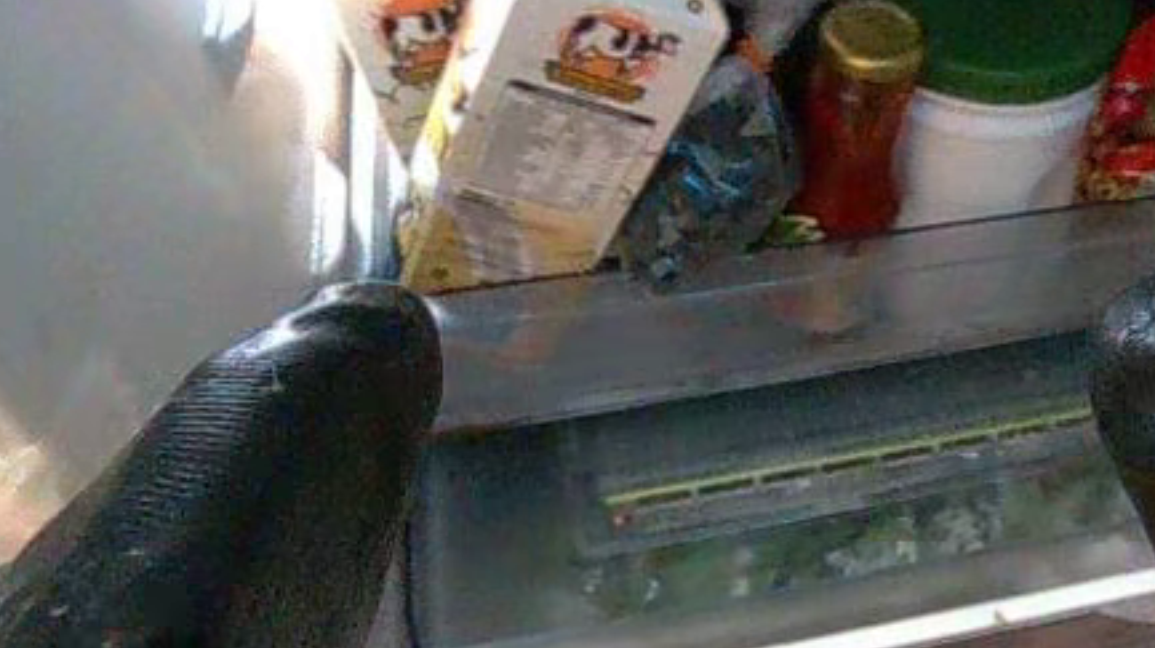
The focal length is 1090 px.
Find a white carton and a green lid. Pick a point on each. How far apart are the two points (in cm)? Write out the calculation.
White carton: pixel (596, 25), depth ≈ 33.0 cm
Green lid: pixel (1022, 30), depth ≈ 40.7 cm
Gap across the image ≈ 15.3 cm
Depth gap = 40.7 − 33.0 = 7.7 cm
Distance = √(gap across the image² + depth gap²) = √(15.3² + 7.7²) = 17.1 cm
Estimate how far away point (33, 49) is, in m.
0.23
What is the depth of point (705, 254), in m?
0.41
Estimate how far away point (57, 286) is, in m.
0.23
